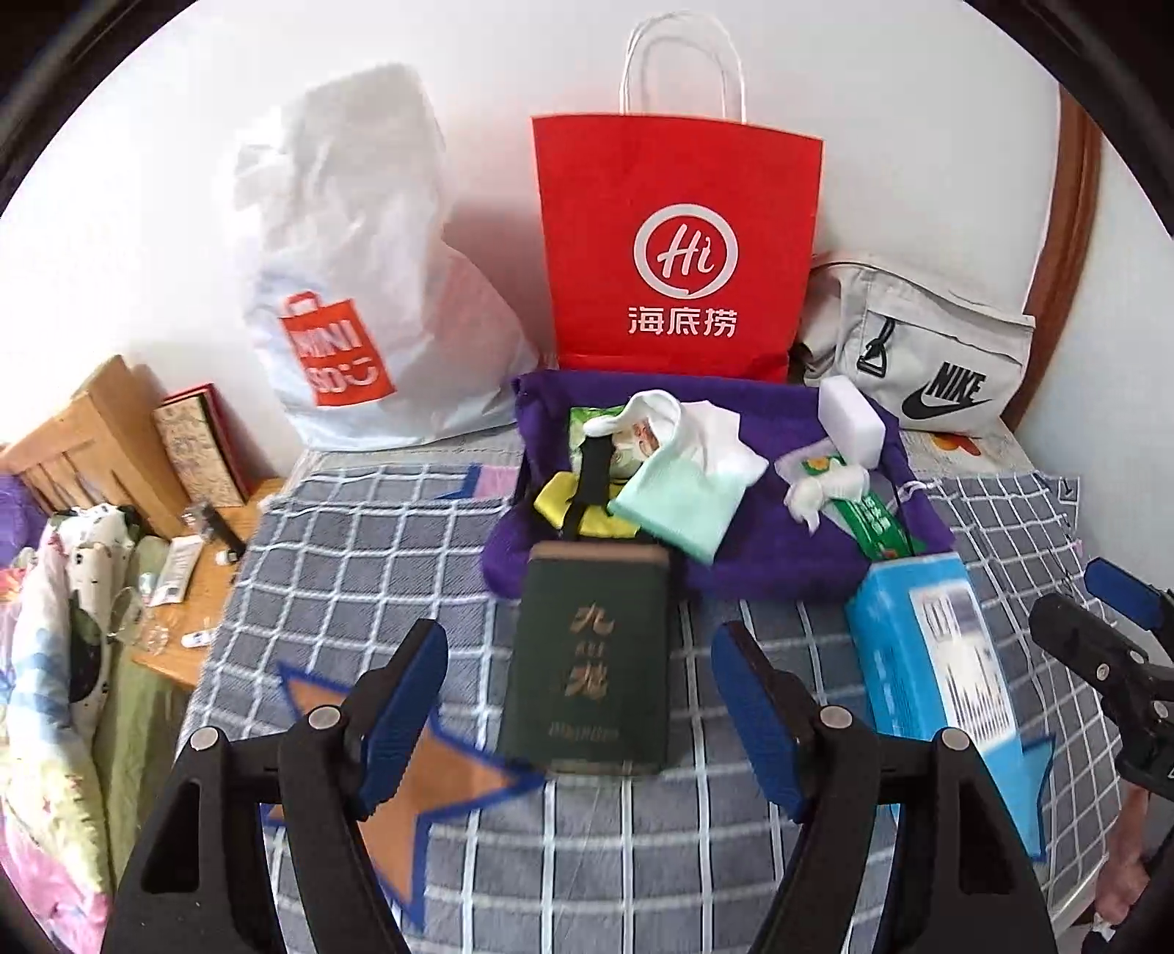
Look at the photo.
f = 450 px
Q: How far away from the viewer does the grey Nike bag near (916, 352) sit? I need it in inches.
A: around 13.2 in
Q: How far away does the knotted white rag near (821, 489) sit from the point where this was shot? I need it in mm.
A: around 311 mm
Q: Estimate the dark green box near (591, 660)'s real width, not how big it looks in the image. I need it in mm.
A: around 76 mm
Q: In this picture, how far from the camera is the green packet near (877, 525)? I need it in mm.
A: around 301 mm
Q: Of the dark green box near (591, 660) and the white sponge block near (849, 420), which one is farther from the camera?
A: the white sponge block
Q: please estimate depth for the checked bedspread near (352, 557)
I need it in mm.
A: around 322 mm
